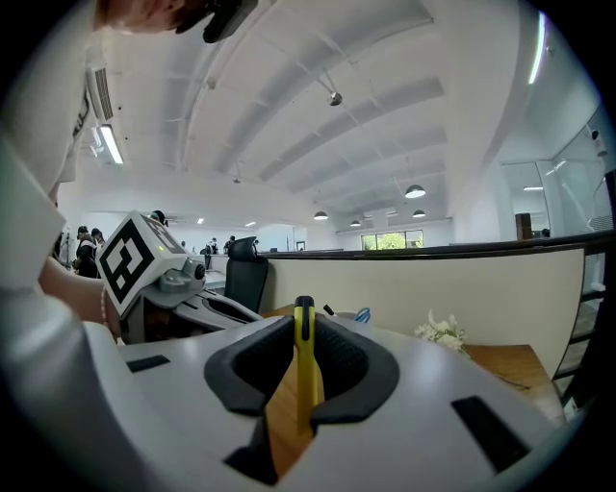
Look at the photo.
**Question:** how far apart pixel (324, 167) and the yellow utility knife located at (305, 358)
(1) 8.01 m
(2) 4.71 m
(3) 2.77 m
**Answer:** 2

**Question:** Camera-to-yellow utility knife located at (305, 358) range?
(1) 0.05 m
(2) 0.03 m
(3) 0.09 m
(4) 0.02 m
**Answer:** 3

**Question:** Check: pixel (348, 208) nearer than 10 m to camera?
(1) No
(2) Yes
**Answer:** 2

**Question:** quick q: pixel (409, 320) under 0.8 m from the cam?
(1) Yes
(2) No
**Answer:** 1

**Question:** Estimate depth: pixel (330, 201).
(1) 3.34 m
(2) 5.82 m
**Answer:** 2

